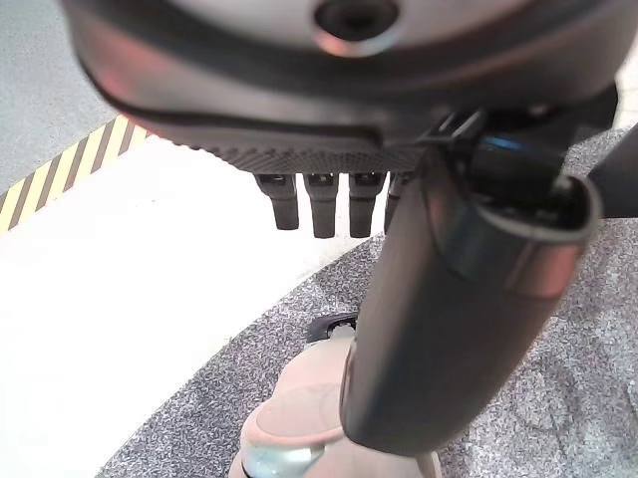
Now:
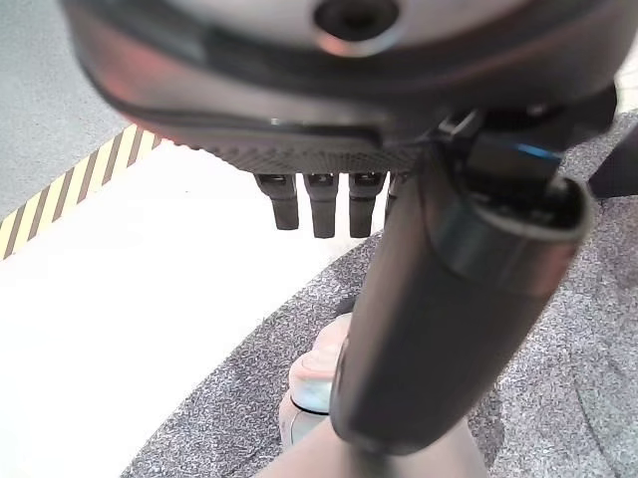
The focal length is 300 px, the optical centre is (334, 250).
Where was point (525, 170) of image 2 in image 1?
on the gripper
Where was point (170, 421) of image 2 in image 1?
[127, 448]
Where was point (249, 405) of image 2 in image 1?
[212, 432]
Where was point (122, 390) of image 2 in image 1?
[75, 414]
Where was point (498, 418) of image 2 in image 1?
[472, 445]
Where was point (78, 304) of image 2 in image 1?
[31, 319]
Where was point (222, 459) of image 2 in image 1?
out of view
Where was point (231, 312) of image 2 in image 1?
[196, 330]
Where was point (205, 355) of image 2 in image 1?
[166, 376]
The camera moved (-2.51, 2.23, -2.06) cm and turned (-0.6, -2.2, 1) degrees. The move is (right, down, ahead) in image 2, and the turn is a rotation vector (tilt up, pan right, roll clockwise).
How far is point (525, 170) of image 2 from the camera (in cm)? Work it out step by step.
In image 1: it moves with the camera, so can't triangulate
Depth: about 6.1 cm
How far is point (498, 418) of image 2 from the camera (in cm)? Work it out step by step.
In image 1: (472, 445)
Lens distortion: small
Corrected for the turn = (472, 445) rotated by (0.6, 2.2, -1) degrees = (489, 442)
Shift in y = 442 - 418 = 24 px
Pixels from centre = 442 - 250 = 192 px
Depth = (focal length * move down - pixels from centre * move ahead) / shift = (300 * 2.23 - 192 * (-2.06)) / 24 = (669 - (-395.52)) / 24 = 1064.52 / 24 = 44.4 cm
